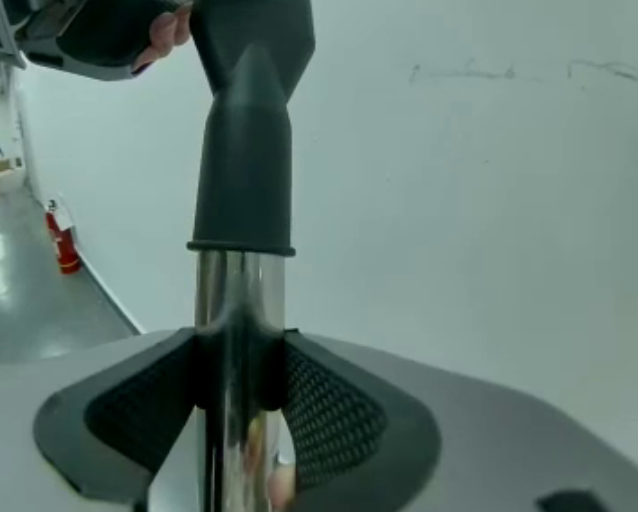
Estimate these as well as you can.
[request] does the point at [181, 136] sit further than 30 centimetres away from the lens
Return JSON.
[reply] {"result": true}
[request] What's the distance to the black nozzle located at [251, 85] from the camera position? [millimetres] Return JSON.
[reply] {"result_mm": 91}
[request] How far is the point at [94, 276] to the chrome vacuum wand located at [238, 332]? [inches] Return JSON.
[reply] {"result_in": 53.0}
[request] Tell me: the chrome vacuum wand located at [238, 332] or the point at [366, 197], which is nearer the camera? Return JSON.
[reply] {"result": "chrome vacuum wand located at [238, 332]"}
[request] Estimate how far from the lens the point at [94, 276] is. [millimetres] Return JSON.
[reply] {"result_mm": 1006}
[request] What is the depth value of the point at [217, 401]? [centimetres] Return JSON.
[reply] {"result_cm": 9.6}
